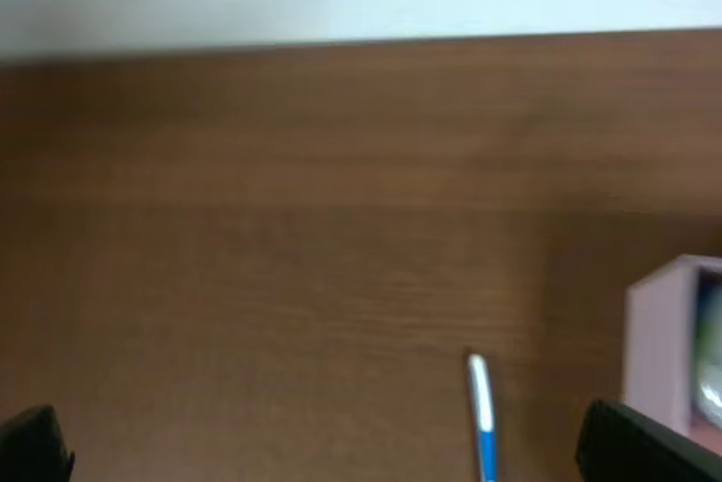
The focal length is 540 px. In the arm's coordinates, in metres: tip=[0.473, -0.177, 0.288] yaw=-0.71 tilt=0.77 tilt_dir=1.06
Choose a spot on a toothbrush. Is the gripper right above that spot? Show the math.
Toothbrush: at (479, 366)
Where the gripper would land: (408, 413)
Offset right in the image ≈ 0.048 m
Offset up in the image ≈ 0.031 m
Image right, in the arm's axes = (cos(yaw), sin(yaw)) = (cos(-0.71), sin(-0.71)) = (0.758, -0.652)
Image up, in the arm's axes = (-sin(yaw), cos(yaw)) = (0.652, 0.758)
Move = offset right * image right + offset up * image up = 0.048 * (0.758, -0.652) + 0.031 * (0.652, 0.758) = (0.057, -0.008) m
Goal = tip + move = (0.473, -0.177) + (0.057, -0.008) = (0.530, -0.185) m
Distance to move = sqrt(0.057^2 + (-0.008)^2) = 0.058 m
Lined up (within 0.02 m)? 0.058 >= 0.02, so no
